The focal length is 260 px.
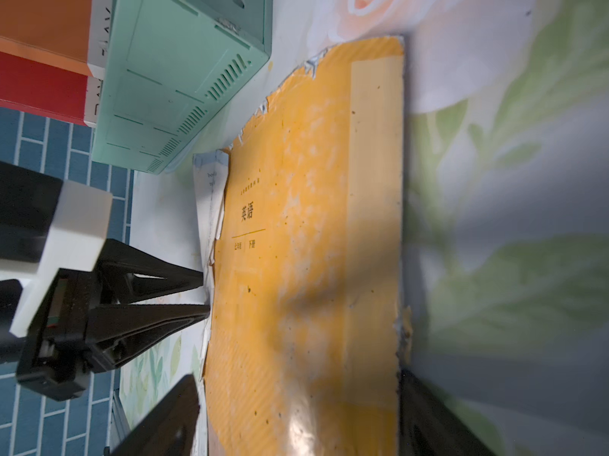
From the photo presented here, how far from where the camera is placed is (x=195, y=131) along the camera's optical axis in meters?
0.28

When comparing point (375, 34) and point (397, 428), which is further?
point (375, 34)

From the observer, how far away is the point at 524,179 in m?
0.08

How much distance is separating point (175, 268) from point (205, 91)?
5.63 inches

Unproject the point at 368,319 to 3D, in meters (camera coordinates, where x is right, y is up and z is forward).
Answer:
(0.024, -0.032, 0.098)

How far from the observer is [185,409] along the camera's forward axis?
8.0 cm

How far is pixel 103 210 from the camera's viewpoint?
0.13 meters

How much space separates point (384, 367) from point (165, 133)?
30.7cm

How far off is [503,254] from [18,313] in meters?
0.24

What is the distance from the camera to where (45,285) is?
0.418ft

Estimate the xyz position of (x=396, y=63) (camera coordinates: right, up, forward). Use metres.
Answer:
(0.036, 0.061, 0.106)

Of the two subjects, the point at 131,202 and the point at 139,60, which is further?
the point at 131,202

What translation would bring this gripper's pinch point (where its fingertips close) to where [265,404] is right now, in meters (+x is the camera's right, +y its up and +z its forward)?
(-0.014, -0.034, 0.037)

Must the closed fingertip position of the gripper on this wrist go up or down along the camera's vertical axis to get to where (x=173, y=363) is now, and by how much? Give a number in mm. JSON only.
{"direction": "down", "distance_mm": 96}

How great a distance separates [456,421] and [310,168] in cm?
9.7

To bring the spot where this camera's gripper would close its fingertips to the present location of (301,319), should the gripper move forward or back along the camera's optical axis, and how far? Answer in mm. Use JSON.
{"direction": "forward", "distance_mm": 24}

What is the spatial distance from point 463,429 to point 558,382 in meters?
0.03

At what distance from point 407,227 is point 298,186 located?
2.05 inches

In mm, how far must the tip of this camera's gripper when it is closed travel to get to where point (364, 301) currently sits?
39

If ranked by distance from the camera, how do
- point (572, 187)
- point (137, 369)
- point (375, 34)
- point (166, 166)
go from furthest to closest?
point (137, 369)
point (166, 166)
point (375, 34)
point (572, 187)

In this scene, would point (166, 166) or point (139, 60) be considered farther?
point (166, 166)

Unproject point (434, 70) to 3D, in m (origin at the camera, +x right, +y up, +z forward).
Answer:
(0.049, 0.056, 0.102)

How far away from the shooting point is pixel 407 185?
0.10m

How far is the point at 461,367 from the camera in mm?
86

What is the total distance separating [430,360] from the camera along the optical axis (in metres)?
0.09

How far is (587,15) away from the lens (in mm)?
75

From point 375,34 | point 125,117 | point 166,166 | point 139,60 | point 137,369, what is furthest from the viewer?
point 137,369
